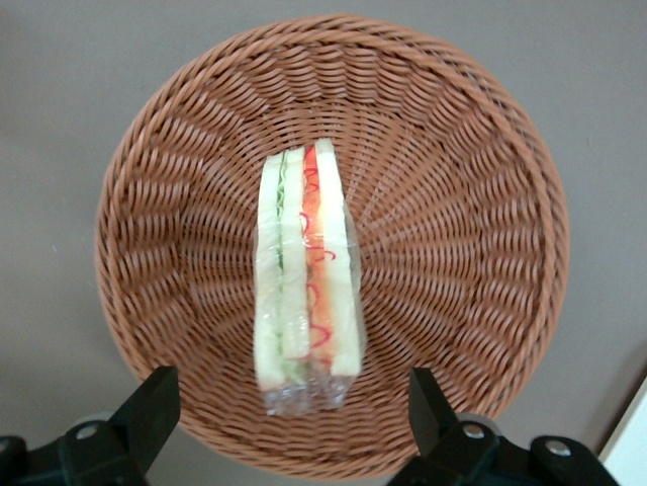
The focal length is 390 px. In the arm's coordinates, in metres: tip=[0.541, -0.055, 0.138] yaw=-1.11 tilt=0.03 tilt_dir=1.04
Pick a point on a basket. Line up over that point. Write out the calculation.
Basket: at (475, 152)
Going straight down, the gripper lands at: (300, 357)
Error right in the image ≈ 0.108 m
Error up in the image ≈ 0.099 m
Image right, in the arm's axes = (cos(yaw), sin(yaw)) = (cos(-1.11), sin(-1.11)) = (0.445, -0.896)
Image up, in the arm's axes = (-sin(yaw), cos(yaw)) = (0.896, 0.445)
Move = error right × image right + error up × image up = 0.108 × (0.445, -0.896) + 0.099 × (0.896, 0.445) = (0.137, -0.053) m
New position = tip + move = (0.541, -0.055) + (0.137, -0.053) = (0.678, -0.108) m
Length of the move = √(0.137² + (-0.053)²) = 0.147 m
Lined up before the move (within 0.02 m)? 0.147 ≥ 0.02, so no
